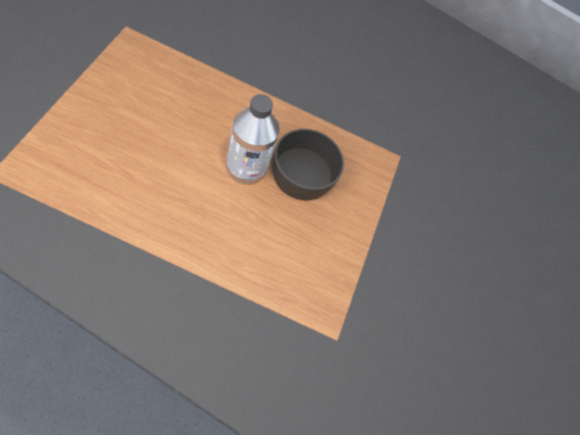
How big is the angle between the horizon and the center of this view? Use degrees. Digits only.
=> 61
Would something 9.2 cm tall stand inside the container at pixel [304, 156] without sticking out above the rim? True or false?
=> false
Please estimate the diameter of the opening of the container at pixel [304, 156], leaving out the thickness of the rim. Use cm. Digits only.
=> 10.6
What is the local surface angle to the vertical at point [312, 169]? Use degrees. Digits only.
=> 90
